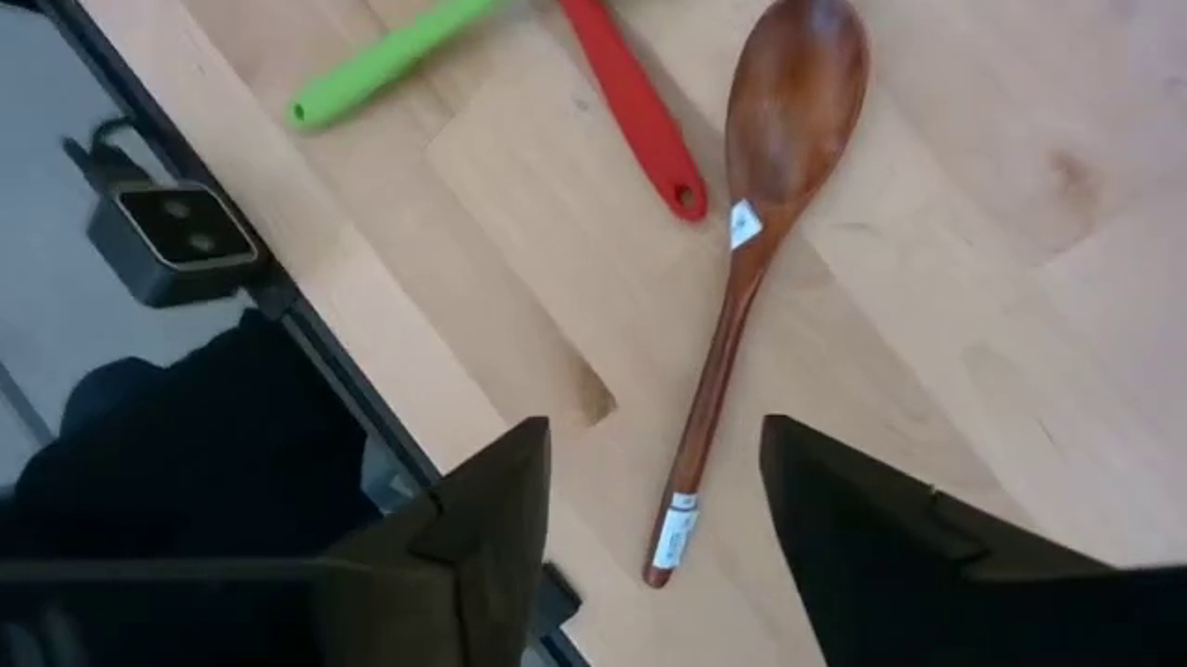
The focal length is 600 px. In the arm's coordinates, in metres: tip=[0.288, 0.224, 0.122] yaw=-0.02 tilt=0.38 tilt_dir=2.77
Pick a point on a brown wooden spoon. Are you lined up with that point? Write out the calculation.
Brown wooden spoon: pixel (765, 221)
Where the gripper would land: (741, 315)
Gap right in the picture ≈ 0.006 m
Gap up in the picture ≈ 0.034 m
Picture right, in the arm's axes = (cos(yaw), sin(yaw)) = (cos(-0.02), sin(-0.02)) = (1.000, -0.020)
Picture up, in the arm's axes = (-sin(yaw), cos(yaw)) = (0.020, 1.000)
Move = gap right × picture right + gap up × picture up = 0.006 × (1.000, -0.020) + 0.034 × (0.020, 1.000) = (0.007, 0.034) m
Goal = tip + move = (0.288, 0.224) + (0.007, 0.034) = (0.295, 0.258) m
Length of the move = √(0.007² + 0.034²) = 0.035 m
Lined up (within 0.02 m)? 0.035 ≥ 0.02, so no
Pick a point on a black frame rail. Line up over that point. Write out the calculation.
Black frame rail: pixel (279, 304)
Where the gripper would land: (741, 315)
Gap right in the picture ≈ -0.212 m
Gap up in the picture ≈ -0.008 m
Picture right, in the arm's axes = (cos(yaw), sin(yaw)) = (cos(-0.02), sin(-0.02)) = (1.000, -0.020)
Picture up, in the arm's axes = (-sin(yaw), cos(yaw)) = (0.020, 1.000)
Move = gap right × picture right + gap up × picture up = -0.212 × (1.000, -0.020) + (-0.008) × (0.020, 1.000) = (-0.212, -0.004) m
Goal = tip + move = (0.288, 0.224) + (-0.212, -0.004) = (0.076, 0.220) m
Length of the move = √((-0.212)² + (-0.004)²) = 0.212 m
Lined up before the move (within 0.02 m)? 0.212 ≥ 0.02, so no
